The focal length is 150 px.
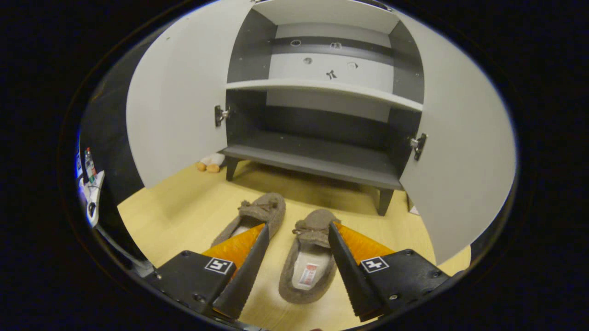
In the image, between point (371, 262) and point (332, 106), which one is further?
point (332, 106)

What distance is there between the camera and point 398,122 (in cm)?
33.2

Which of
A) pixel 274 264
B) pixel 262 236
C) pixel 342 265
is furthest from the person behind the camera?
pixel 274 264

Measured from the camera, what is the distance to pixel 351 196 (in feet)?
1.373

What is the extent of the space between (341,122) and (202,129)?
45.7 centimetres

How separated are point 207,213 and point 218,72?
1.307 feet

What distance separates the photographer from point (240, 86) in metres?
0.283

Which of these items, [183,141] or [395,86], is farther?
[395,86]

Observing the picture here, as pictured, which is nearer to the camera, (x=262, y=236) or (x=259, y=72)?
(x=262, y=236)

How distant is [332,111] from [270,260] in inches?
21.60

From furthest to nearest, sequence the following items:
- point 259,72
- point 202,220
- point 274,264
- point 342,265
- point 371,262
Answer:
point 259,72
point 202,220
point 274,264
point 342,265
point 371,262

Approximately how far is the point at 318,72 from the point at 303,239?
0.595 m

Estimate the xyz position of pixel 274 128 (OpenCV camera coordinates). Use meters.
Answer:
(-0.083, -0.190, 0.592)

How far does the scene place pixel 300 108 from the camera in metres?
0.524

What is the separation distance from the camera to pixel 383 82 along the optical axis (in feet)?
1.246

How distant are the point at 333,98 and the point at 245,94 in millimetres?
308

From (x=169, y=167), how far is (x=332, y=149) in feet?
1.431

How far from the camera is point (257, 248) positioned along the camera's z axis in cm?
9.8

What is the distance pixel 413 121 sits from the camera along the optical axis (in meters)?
0.230

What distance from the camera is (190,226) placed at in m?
0.255

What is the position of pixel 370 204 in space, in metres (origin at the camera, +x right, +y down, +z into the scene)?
(0.223, 0.118, 0.383)

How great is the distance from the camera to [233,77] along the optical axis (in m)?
0.306

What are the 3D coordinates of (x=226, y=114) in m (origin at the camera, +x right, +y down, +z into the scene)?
(-0.178, -0.161, 0.328)
